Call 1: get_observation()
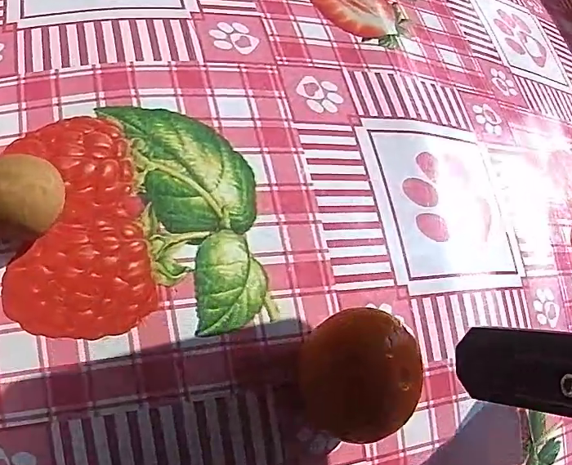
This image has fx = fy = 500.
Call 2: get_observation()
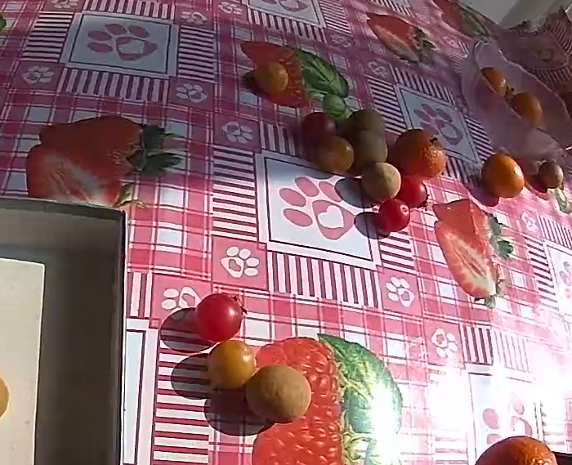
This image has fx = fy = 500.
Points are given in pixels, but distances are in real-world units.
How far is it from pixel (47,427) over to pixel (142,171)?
14.8 cm.
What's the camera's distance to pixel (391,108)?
39.6 cm.
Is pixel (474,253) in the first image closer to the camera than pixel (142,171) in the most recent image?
Yes.
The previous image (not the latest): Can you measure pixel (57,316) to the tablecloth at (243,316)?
5.7 cm.
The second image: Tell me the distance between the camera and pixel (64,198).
24.4 cm.
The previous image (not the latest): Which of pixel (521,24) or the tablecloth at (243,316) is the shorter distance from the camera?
The tablecloth at (243,316).
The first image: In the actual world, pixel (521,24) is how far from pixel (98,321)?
32.9 cm.
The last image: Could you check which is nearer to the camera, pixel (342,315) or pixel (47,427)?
Pixel (47,427).
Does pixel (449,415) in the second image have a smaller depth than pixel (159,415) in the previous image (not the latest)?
No.
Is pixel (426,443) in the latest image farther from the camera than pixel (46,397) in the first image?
Yes.
